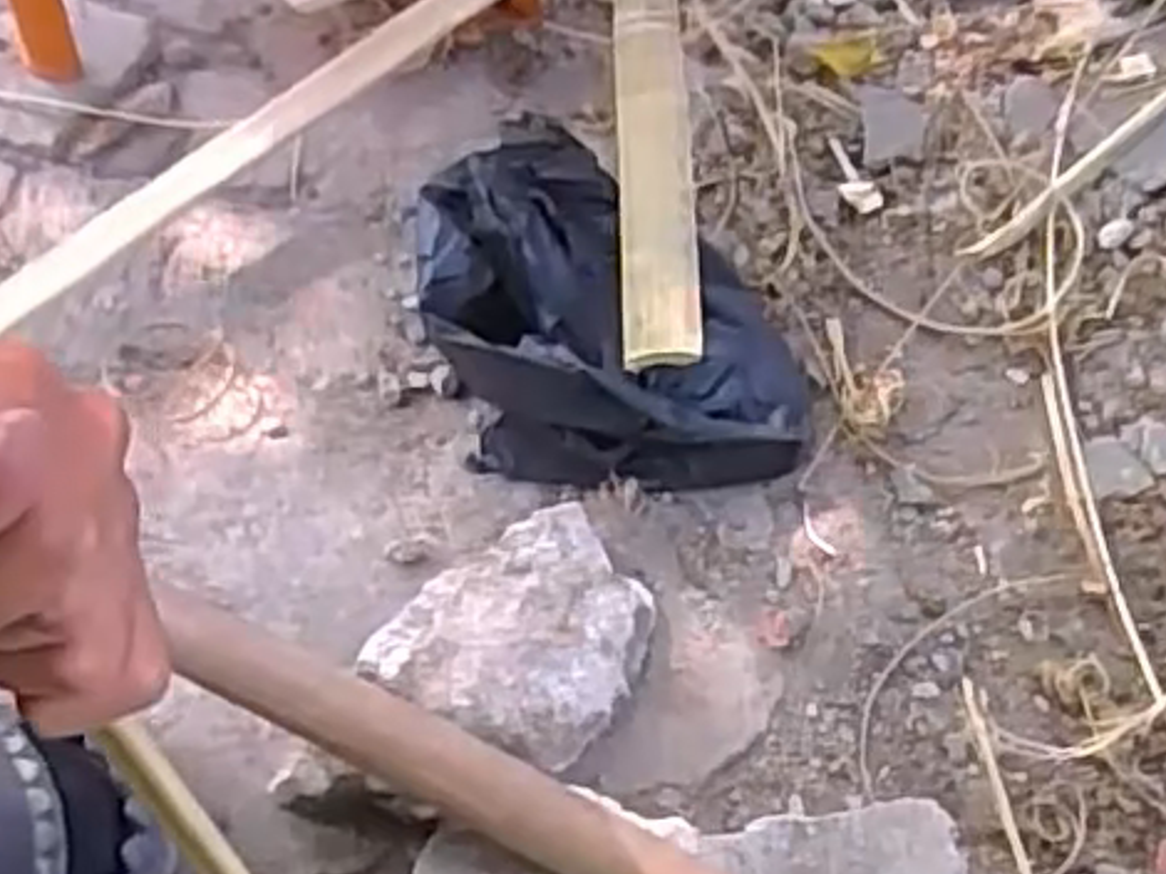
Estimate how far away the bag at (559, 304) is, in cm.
73.8
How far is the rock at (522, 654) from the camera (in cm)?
66.5
